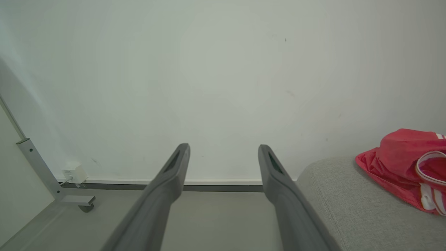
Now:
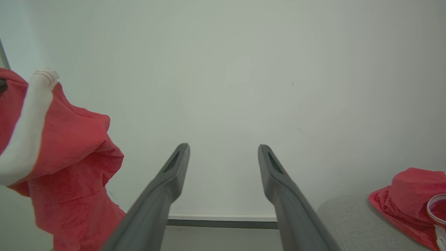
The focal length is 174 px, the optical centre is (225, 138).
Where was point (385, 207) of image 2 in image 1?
[371, 167]
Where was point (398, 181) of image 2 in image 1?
[388, 141]
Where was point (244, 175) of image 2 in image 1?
[231, 141]
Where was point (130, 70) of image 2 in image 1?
[101, 20]
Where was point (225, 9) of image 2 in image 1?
out of view
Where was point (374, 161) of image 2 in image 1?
[362, 126]
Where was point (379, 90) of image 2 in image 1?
[375, 51]
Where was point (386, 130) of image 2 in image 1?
[378, 95]
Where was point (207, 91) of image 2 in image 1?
[191, 46]
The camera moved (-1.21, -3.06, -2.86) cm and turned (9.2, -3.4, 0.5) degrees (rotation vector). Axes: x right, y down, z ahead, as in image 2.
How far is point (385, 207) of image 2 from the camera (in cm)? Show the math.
In image 1: (371, 167)
Lens distortion: too large to triangulate
Depth by eye ≈ 31.9 cm
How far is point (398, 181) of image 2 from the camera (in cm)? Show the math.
In image 1: (388, 141)
Lens distortion: too large to triangulate
Depth by eye ≈ 30.1 cm
